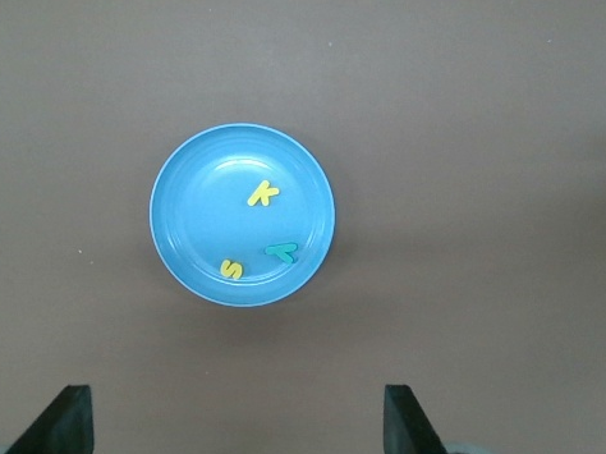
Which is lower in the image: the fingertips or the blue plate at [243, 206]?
the fingertips
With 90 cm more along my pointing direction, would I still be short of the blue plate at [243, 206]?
no
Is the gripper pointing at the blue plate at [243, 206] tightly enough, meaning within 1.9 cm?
no
